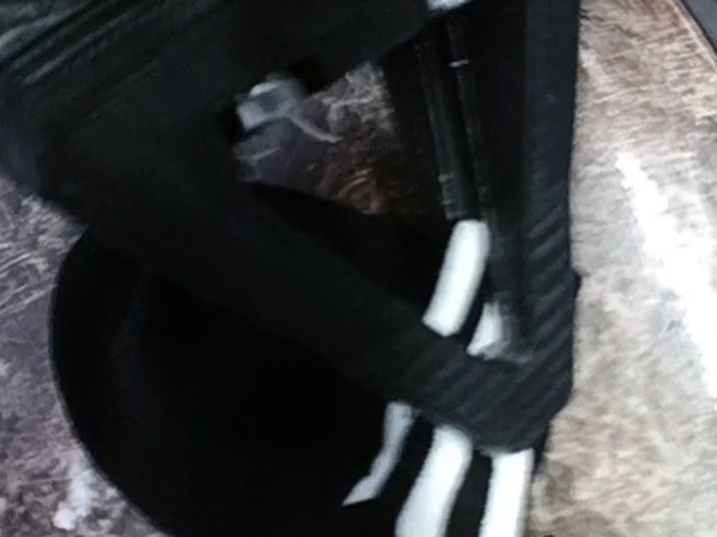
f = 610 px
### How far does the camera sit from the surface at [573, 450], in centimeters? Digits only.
10.0

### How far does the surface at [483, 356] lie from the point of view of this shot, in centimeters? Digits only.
7.7

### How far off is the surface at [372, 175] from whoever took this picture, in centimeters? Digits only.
12.8

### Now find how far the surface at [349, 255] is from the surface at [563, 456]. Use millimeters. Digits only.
57

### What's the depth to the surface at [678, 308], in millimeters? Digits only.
101

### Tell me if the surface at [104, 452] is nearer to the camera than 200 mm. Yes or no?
Yes

